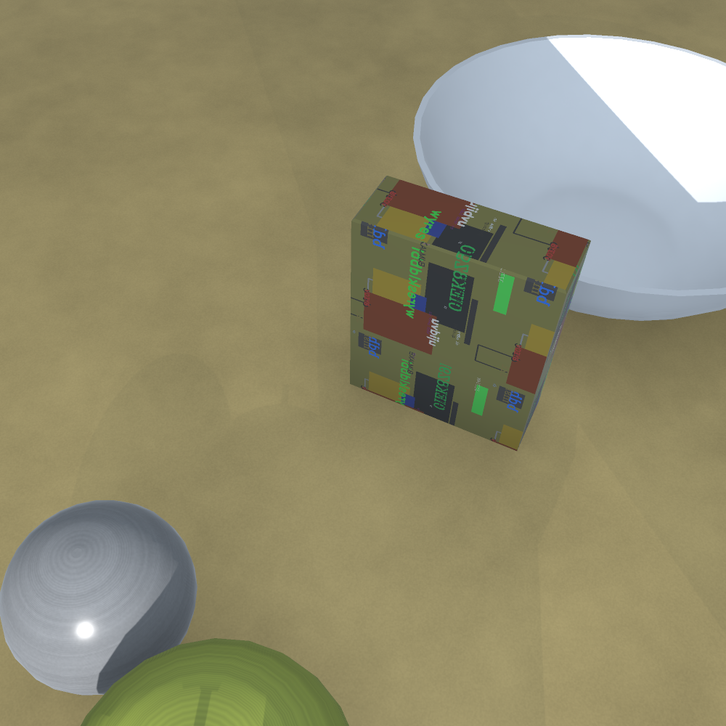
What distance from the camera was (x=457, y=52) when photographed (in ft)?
1.63

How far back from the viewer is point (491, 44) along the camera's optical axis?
0.50 m

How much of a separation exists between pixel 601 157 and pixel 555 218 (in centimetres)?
5.2

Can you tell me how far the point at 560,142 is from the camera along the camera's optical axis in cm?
41.2

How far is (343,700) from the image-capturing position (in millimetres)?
245

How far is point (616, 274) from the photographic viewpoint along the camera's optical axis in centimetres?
36.5

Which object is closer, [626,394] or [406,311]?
[406,311]

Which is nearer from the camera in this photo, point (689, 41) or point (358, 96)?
point (358, 96)

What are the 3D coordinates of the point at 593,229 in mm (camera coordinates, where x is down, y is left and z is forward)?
(-67, -115, 385)

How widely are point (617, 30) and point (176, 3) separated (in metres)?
0.30

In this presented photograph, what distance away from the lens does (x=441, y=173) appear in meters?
0.36

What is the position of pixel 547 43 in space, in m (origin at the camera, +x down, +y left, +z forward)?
(-0.163, -0.094, 0.395)

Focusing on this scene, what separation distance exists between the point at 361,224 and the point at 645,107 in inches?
8.98

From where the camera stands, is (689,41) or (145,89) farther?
(689,41)

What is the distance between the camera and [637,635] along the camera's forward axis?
260 millimetres

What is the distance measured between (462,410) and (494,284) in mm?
70

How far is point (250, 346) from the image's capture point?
33.8 cm
